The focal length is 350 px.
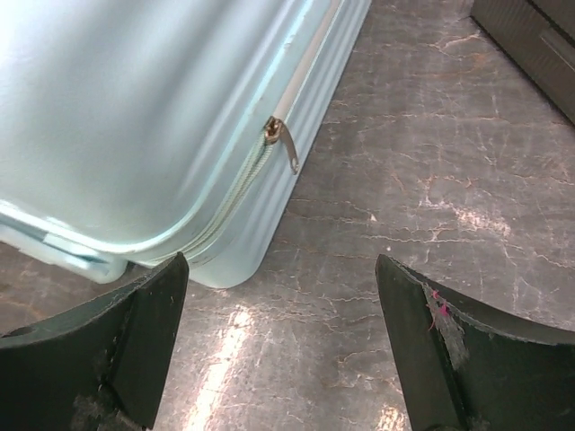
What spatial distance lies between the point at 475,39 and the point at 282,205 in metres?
0.27

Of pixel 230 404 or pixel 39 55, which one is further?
pixel 230 404

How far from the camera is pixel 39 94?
0.10m

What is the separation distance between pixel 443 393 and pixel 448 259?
0.688ft

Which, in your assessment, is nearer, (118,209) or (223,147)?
(118,209)

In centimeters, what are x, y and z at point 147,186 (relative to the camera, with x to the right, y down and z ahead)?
(-5.4, -1.2, 13.8)

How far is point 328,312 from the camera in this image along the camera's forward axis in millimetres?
278

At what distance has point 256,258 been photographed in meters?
0.26

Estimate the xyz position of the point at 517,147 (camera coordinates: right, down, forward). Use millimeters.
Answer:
(200, -60, 301)

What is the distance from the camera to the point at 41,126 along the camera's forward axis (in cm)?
10.8

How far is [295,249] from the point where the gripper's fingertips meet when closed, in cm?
15.3

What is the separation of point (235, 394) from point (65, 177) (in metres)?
0.21

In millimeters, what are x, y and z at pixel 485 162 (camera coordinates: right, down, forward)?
(172, -46, 301)

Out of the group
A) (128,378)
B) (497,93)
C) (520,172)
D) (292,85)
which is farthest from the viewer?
(497,93)

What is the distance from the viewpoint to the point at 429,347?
0.10m

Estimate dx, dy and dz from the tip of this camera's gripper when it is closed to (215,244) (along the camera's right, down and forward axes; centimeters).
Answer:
(-3.5, -0.6, 3.3)

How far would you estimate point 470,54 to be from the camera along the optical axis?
1.123 ft

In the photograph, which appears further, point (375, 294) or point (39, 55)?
point (375, 294)

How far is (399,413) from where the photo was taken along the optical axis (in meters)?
0.25

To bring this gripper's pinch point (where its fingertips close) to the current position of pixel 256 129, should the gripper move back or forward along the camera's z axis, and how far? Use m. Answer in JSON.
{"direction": "forward", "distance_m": 0.032}

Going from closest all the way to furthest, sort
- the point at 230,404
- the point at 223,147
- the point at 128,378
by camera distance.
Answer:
the point at 128,378 < the point at 223,147 < the point at 230,404

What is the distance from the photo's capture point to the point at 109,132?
0.12 metres

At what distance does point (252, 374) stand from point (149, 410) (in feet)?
0.58

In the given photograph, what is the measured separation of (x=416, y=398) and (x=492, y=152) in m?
0.27

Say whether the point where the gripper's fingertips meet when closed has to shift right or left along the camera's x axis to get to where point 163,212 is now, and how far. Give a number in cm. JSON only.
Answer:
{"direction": "left", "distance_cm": 5.0}

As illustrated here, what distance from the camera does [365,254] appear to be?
0.950 ft

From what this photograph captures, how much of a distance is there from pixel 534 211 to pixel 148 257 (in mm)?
289
